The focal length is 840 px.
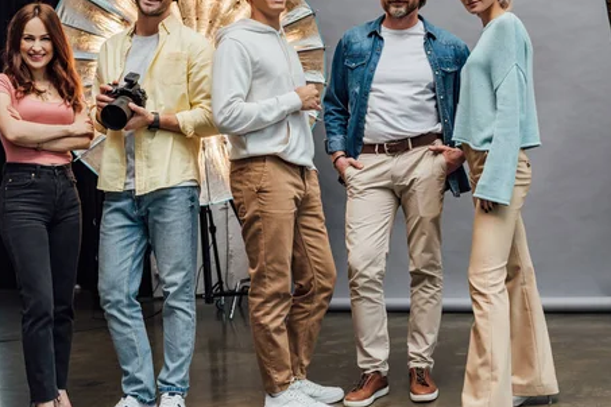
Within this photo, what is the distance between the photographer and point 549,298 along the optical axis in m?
4.55

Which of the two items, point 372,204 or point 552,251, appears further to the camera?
point 552,251

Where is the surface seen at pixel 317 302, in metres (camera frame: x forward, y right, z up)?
(2.83, 0.04, -0.33)

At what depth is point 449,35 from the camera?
303 centimetres

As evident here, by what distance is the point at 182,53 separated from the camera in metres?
2.69

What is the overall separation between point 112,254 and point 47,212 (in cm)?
24

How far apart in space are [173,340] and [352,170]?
2.81 feet

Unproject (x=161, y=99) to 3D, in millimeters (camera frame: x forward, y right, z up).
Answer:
(2689, -465, 337)

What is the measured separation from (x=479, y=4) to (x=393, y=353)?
180cm

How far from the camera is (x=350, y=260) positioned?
9.52ft

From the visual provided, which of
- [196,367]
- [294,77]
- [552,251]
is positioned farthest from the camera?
[552,251]

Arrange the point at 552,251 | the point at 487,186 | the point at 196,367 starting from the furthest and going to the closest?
the point at 552,251 > the point at 196,367 > the point at 487,186

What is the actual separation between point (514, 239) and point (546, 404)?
0.56 meters

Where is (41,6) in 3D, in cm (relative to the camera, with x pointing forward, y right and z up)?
(272, -86, 65)

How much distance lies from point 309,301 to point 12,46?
129 centimetres

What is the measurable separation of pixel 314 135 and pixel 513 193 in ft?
9.73

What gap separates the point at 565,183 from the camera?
451 centimetres

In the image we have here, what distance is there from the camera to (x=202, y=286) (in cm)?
653

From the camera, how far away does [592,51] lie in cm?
442

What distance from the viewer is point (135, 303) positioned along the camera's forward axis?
8.93 ft

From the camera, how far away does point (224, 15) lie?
4373 mm

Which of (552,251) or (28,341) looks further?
(552,251)

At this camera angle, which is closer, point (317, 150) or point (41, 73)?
point (41, 73)
